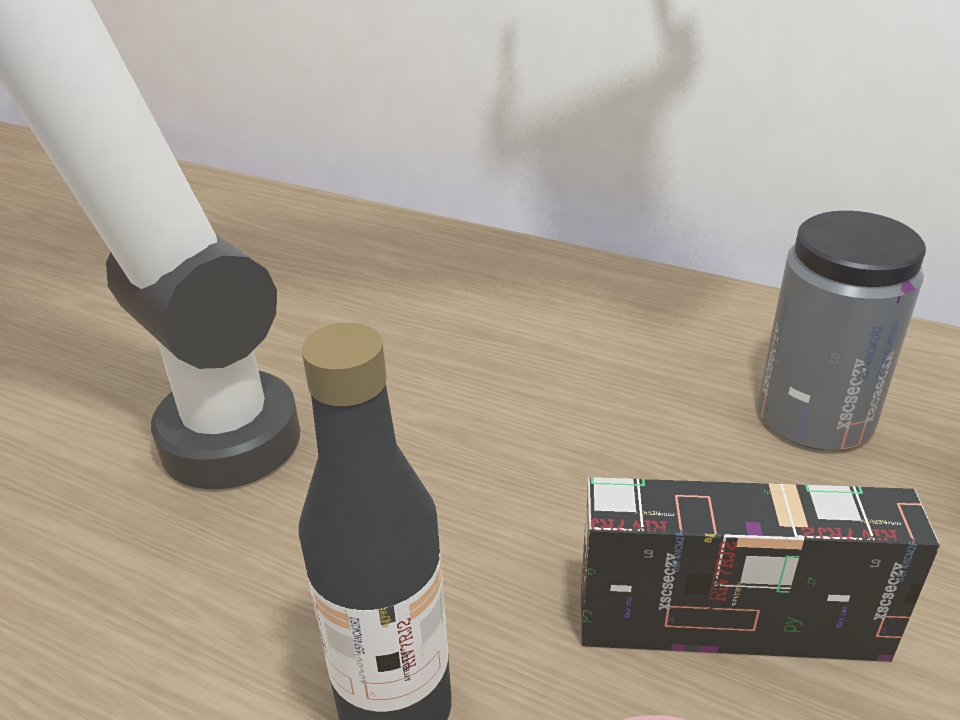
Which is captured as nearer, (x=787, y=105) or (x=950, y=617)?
(x=950, y=617)

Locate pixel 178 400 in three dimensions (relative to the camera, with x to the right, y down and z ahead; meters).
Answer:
(-0.199, 0.027, 0.580)

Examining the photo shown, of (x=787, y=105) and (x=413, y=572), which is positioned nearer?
(x=413, y=572)

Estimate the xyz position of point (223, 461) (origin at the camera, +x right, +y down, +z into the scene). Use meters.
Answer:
(-0.168, 0.067, 0.576)

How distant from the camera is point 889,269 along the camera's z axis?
20.50 inches

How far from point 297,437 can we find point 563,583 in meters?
0.220

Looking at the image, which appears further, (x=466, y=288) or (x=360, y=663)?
(x=466, y=288)

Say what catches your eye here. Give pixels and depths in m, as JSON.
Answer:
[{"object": "bottle", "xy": [370, 541], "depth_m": 0.353}]

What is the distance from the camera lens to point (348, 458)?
1.111 ft

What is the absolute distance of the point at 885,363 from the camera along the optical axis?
0.564m

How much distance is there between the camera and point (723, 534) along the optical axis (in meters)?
0.426

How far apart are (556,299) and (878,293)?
301mm

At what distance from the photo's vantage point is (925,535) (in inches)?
16.63

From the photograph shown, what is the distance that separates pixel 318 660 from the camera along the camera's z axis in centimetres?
48.4

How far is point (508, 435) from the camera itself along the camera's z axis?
2.070 ft

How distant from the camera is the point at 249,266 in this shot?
0.527 meters

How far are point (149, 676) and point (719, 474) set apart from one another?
373 mm

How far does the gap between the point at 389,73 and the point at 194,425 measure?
49.7 centimetres
